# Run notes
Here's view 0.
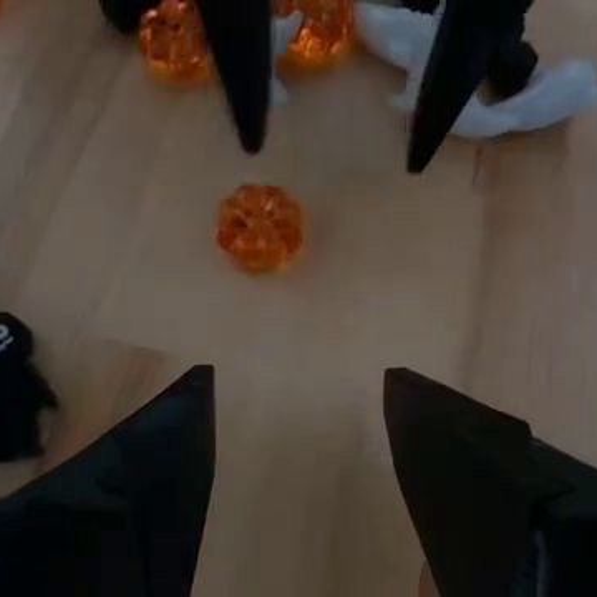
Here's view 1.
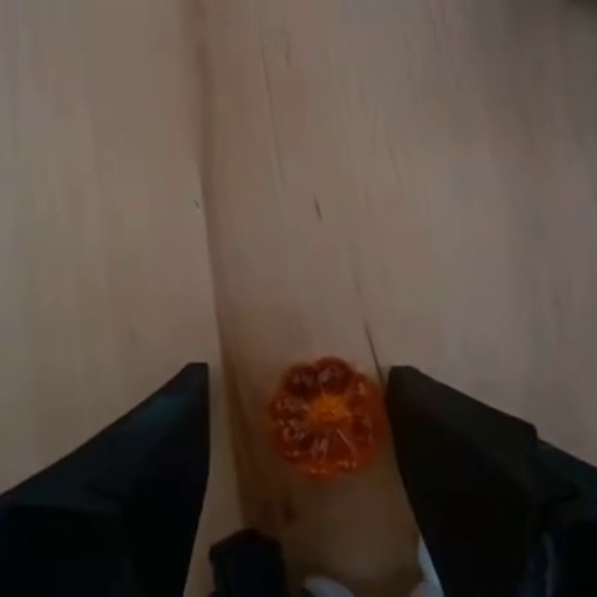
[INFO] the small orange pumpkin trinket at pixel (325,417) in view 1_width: 2.2 centimetres
